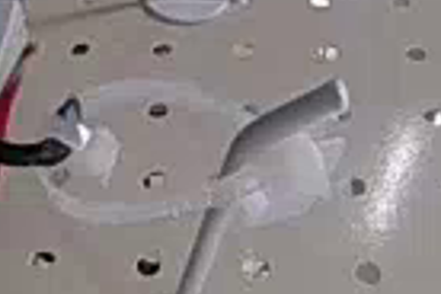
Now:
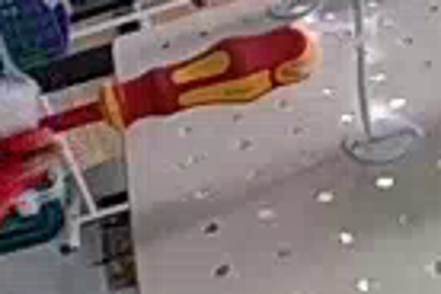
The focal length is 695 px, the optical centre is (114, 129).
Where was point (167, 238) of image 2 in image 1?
out of view
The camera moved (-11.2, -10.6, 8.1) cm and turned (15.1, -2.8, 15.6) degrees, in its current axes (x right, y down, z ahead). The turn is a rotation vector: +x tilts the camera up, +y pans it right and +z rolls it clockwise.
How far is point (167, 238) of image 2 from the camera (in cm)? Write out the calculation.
Match in image 1: out of view, so can't triangulate
Estimated depth ≈ 34.7 cm
